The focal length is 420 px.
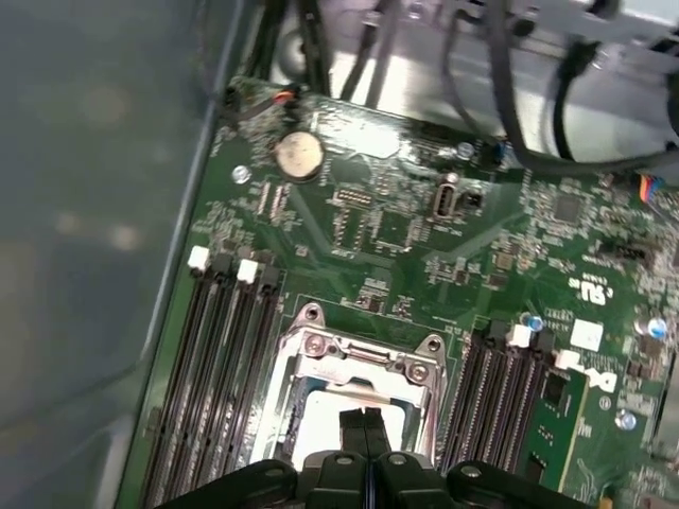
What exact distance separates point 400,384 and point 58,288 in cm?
13.1

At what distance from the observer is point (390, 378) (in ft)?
0.592

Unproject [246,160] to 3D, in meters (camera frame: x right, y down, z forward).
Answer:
(-0.041, -0.044, 0.189)

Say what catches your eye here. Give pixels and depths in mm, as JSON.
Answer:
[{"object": "cpu", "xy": [325, 409], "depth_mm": 176}, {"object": "green motherboard", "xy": [392, 233], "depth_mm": 188}]

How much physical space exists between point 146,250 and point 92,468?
8.8 centimetres

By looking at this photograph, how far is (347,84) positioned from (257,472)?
0.172m

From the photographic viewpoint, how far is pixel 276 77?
20.6cm

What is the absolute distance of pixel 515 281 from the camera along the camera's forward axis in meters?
0.188

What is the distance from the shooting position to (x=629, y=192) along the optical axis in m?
0.189

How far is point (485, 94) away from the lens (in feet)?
0.667

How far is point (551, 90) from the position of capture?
20.2 cm

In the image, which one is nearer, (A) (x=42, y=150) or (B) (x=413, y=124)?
(A) (x=42, y=150)

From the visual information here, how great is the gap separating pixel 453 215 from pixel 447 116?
0.051 metres

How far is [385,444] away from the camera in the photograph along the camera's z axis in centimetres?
12.1

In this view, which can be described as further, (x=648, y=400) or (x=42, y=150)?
(x=648, y=400)

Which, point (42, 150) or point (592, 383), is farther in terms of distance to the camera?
point (592, 383)

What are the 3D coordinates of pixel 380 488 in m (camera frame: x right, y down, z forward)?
(0.011, 0.057, 0.103)

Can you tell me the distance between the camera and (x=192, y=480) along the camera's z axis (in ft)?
0.603
